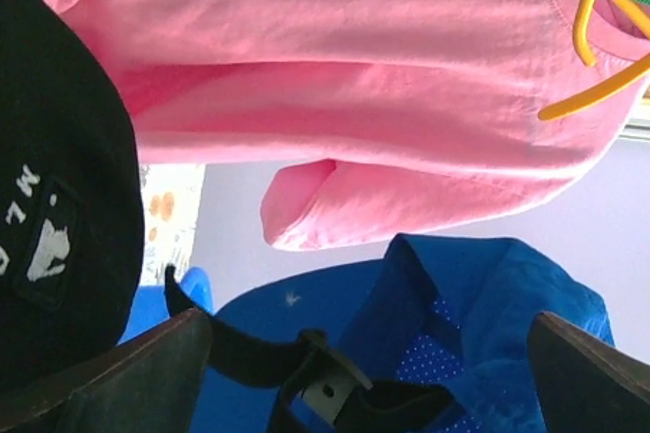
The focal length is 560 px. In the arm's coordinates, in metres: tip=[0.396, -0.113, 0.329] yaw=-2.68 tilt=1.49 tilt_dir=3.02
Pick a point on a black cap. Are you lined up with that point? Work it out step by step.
Black cap: pixel (29, 247)
Where the gripper would land if lowered vertically: (78, 280)
Offset right in the picture ~ 0.007 m, ignoring height (the point only appears left of the landing spot because of the viewpoint)
Offset up in the picture ~ 0.020 m
Picture right, in the arm's axes = (cos(yaw), sin(yaw)) = (cos(-2.68), sin(-2.68)) = (-0.895, -0.445)
Picture up, in the arm's axes = (-sin(yaw), cos(yaw)) = (0.445, -0.895)
Move = offset right * picture right + offset up * picture up = 0.007 * (-0.895, -0.445) + 0.020 * (0.445, -0.895) = (0.003, -0.021) m
Goal = tip + move = (0.396, -0.113) + (0.003, -0.021) = (0.399, -0.134) m
Distance to move = sqrt(0.003**2 + (-0.021)**2) = 0.021 m
Lined up (within 0.02 m)? 0.021 >= 0.02, so no
